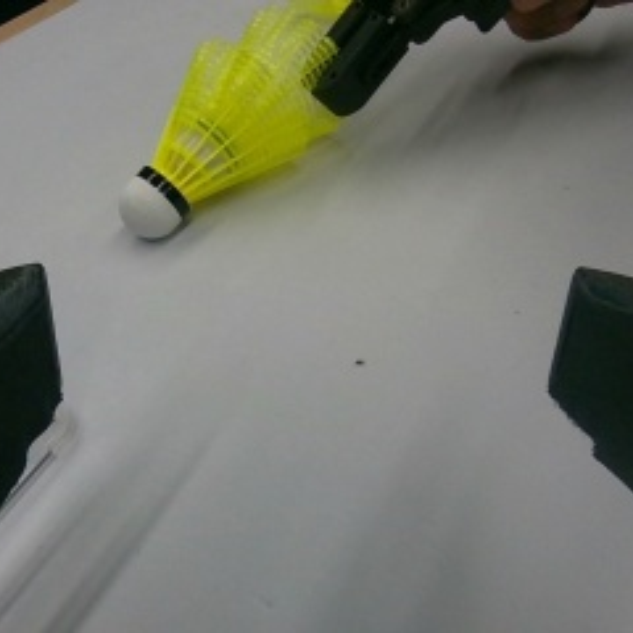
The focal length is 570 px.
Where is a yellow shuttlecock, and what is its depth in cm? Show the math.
Location: (246, 120)
Endpoints: (198, 53), (267, 168)
Apparent size = sqrt((267 - 198)^2 + (168 - 53)^2) = 134 px
Physical size: about 5.8 cm
Depth = focal length * physical size / apparent size = 570 * 5.8 / 134 = 24.7 cm
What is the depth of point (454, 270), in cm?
21.1
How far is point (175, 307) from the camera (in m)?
0.22
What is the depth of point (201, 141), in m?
0.24
